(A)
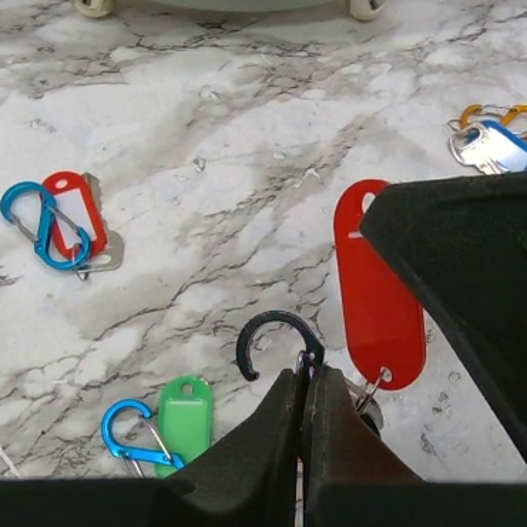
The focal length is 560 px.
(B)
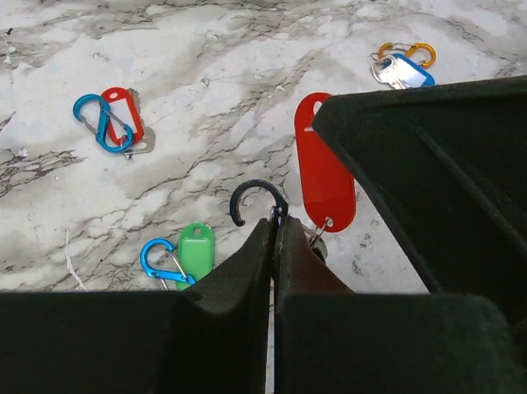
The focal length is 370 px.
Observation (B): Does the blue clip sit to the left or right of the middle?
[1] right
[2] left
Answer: 2
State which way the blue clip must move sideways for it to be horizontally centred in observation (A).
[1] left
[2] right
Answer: 2
